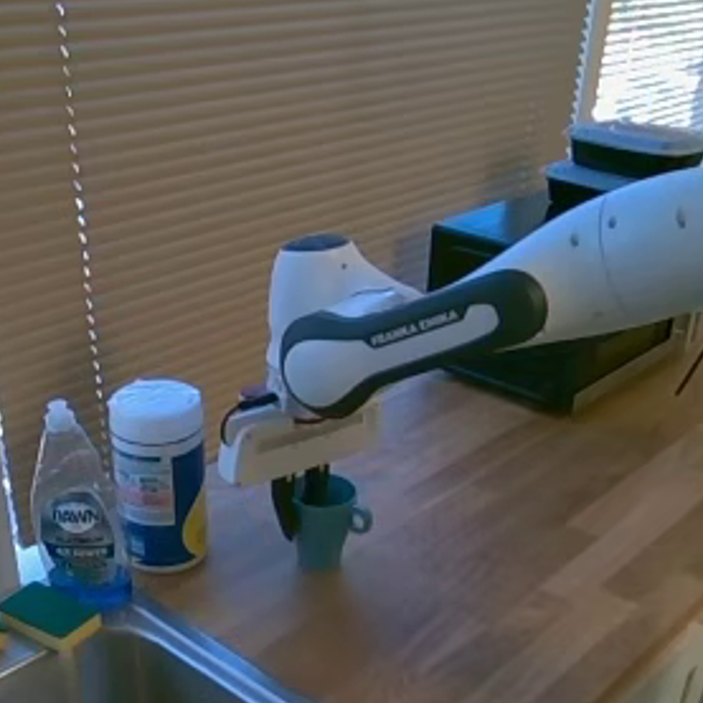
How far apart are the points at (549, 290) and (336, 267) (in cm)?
24.2
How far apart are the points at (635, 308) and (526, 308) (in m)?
0.08
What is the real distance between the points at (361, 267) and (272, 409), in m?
0.18
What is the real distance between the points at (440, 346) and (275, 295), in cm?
22.8
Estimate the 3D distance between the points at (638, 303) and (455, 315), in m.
0.14
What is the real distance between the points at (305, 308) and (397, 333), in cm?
16.2
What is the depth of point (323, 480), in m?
1.16
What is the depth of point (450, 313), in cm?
83.7
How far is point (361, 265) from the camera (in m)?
0.99
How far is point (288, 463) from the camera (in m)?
1.11
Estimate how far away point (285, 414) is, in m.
1.08
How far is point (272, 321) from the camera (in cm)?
103.8
